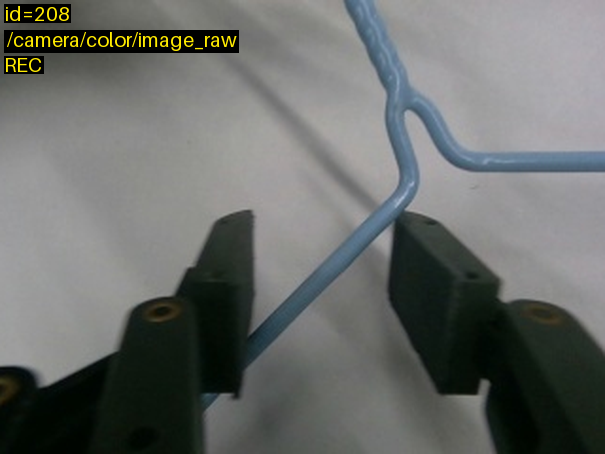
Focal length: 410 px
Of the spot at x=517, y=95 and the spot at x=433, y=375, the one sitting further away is the spot at x=517, y=95.
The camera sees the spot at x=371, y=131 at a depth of 13.9cm.
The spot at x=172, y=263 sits 13.6cm from the camera.
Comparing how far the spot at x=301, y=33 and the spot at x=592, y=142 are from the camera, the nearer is the spot at x=592, y=142.
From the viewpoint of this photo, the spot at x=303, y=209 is 13.4cm away.
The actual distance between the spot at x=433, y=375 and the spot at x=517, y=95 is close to 10.0cm.
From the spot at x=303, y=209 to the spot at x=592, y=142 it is 8.8cm.
